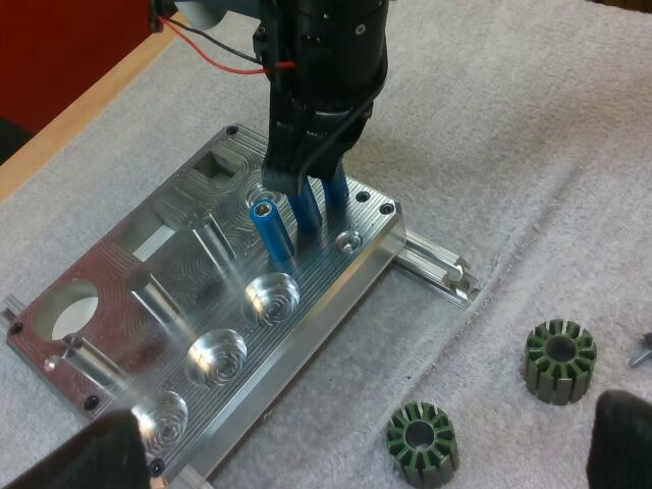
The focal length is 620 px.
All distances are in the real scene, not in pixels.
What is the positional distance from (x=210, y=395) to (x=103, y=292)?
121 millimetres

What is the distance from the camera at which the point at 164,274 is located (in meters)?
0.43

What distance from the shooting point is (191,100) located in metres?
0.63

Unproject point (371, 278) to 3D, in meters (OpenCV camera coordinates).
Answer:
(0.023, 0.016, 0.434)

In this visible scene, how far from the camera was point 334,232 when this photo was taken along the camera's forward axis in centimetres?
42.4

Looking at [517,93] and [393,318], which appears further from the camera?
[517,93]

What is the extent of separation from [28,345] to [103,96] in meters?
0.33

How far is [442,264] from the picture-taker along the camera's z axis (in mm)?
436

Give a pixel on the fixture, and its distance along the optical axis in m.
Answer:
(184,295), 0.421 m

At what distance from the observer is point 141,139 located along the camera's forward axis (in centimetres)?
60.7

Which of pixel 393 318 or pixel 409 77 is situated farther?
pixel 409 77

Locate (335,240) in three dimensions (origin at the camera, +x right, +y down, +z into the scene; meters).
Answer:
(-0.002, -0.010, 0.421)

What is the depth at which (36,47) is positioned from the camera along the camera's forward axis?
91.2cm

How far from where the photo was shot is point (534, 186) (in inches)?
18.97

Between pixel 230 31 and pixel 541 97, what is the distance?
1.127 ft

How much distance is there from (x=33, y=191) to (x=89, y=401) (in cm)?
29.0

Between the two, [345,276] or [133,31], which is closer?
[345,276]

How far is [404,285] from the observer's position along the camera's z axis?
454 millimetres
